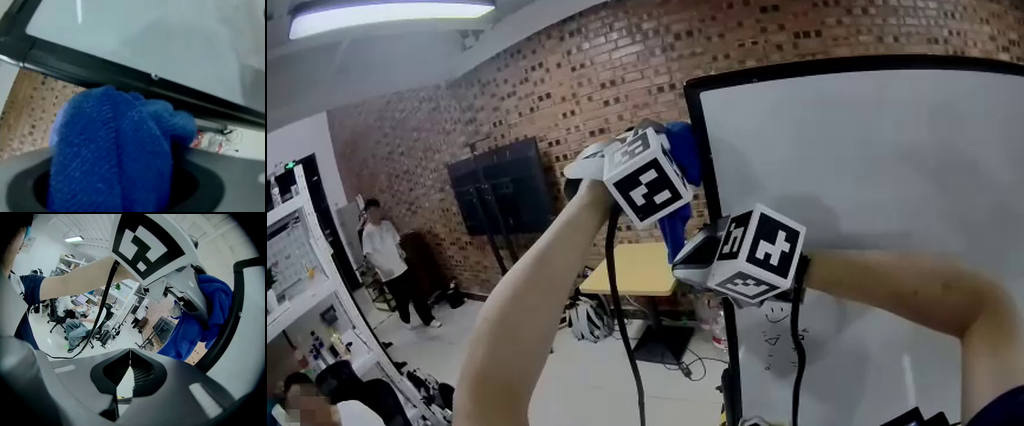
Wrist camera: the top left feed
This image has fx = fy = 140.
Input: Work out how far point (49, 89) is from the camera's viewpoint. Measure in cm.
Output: 120.5 centimetres from the camera.
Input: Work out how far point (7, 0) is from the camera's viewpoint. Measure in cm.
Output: 71.1 centimetres from the camera.
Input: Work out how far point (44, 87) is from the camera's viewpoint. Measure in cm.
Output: 118.3 centimetres from the camera.
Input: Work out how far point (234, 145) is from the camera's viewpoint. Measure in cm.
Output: 137.3 centimetres from the camera.
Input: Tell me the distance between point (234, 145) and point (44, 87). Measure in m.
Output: roughly 1.950 metres
